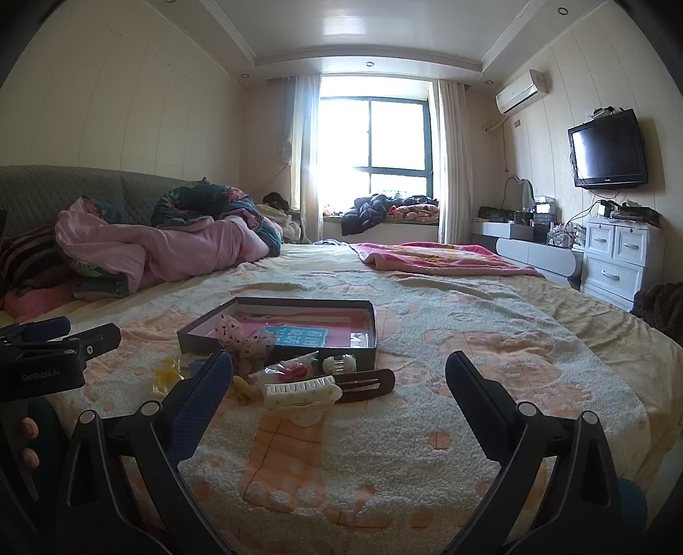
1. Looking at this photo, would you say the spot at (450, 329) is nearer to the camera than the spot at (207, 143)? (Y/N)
Y
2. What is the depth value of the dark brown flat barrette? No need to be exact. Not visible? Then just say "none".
1 foot
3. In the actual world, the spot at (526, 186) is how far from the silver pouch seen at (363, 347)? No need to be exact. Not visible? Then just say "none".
none
